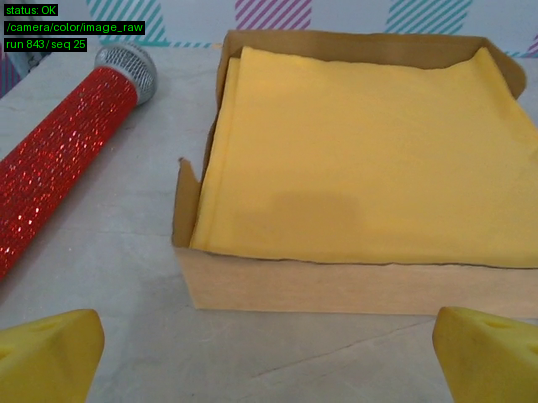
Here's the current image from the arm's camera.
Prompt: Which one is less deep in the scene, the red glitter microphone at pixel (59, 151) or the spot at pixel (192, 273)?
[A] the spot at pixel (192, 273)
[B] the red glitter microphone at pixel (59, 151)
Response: A

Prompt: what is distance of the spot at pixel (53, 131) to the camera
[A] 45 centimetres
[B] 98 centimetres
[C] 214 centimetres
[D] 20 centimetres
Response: D

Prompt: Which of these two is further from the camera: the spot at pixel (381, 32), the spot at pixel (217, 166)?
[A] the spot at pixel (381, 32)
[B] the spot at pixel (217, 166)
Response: A

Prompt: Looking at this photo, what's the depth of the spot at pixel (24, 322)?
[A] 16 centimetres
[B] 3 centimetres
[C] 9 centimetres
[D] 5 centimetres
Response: A

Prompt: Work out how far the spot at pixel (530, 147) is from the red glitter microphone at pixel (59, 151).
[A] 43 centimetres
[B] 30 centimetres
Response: B

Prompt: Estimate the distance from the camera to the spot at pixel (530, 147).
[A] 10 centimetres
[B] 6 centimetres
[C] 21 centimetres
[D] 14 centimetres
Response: C

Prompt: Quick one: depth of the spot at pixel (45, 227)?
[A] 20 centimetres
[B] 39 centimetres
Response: A

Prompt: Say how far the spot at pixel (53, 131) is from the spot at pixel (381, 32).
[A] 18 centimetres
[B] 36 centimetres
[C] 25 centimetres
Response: B

